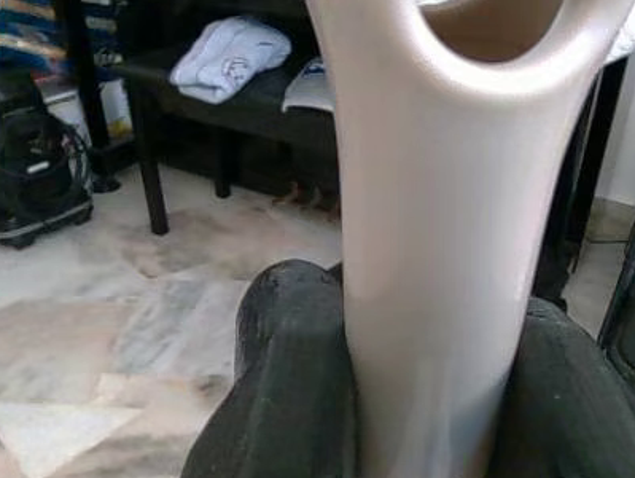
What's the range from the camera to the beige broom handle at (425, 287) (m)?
0.064 metres
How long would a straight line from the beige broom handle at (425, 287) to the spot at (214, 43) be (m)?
1.296 metres
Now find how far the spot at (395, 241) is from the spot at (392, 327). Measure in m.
0.011 metres
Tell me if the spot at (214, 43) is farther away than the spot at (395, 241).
yes
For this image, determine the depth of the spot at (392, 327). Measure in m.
0.068 metres
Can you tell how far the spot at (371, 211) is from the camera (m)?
0.063 metres
